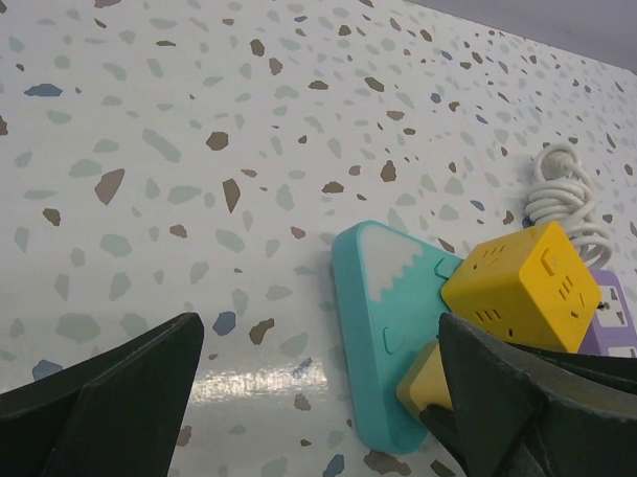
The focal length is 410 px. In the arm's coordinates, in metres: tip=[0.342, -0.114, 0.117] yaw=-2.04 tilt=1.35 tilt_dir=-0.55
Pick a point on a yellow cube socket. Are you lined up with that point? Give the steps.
Yellow cube socket: pixel (524, 285)
Going straight down, the gripper lands at: (261, 377)
Error right in the picture ≈ 0.115 m
Error up in the picture ≈ 0.037 m
Picture right, in the arm's axes = (cos(yaw), sin(yaw)) = (cos(-2.04), sin(-2.04)) = (-0.452, -0.892)
Picture up, in the arm's axes = (-sin(yaw), cos(yaw)) = (0.892, -0.452)
Move = error right * picture right + error up * picture up = 0.115 * (-0.452, -0.892) + 0.037 * (0.892, -0.452) = (-0.019, -0.119) m
Goal = tip + move = (0.342, -0.114) + (-0.019, -0.119) = (0.323, -0.233) m
Distance to move = sqrt((-0.019)^2 + (-0.119)^2) = 0.121 m
Lined up (within 0.02 m)? 0.121 >= 0.02, so no
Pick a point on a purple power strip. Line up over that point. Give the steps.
Purple power strip: pixel (610, 335)
Going straight down, the gripper lands at: (261, 377)
Error right in the picture ≈ 0.257 m
Error up in the picture ≈ 0.043 m
Picture right, in the arm's axes = (cos(yaw), sin(yaw)) = (cos(-2.04), sin(-2.04)) = (-0.452, -0.892)
Picture up, in the arm's axes = (-sin(yaw), cos(yaw)) = (0.892, -0.452)
Move = error right * picture right + error up * picture up = 0.257 * (-0.452, -0.892) + 0.043 * (0.892, -0.452) = (-0.078, -0.249) m
Goal = tip + move = (0.342, -0.114) + (-0.078, -0.249) = (0.264, -0.363) m
Distance to move = sqrt((-0.078)^2 + (-0.249)^2) = 0.261 m
Lined up already (within 0.02 m)? 0.261 >= 0.02, so no
